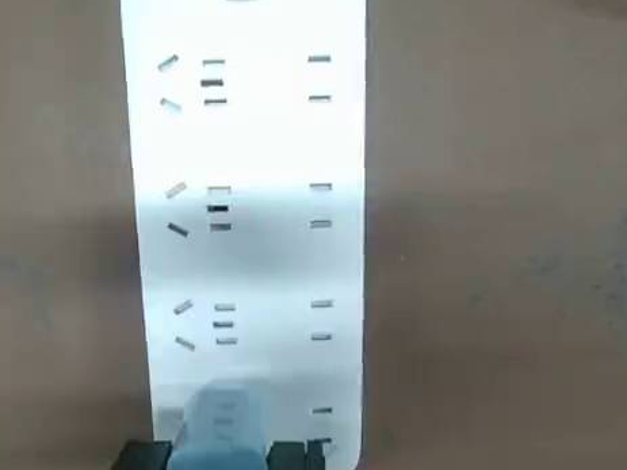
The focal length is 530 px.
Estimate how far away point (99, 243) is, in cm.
20.3
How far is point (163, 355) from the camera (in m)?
0.192
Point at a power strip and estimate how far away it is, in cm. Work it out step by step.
Position in the image: (247, 61)
Edges: (138, 227), (363, 227)
Size in pixels = 363 − 138 = 225 px
True size ≈ 7.8 cm
Distance = focal length × true size / size in pixels = 530 × 7.8 / 225 = 18.4 cm
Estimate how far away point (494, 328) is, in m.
0.215
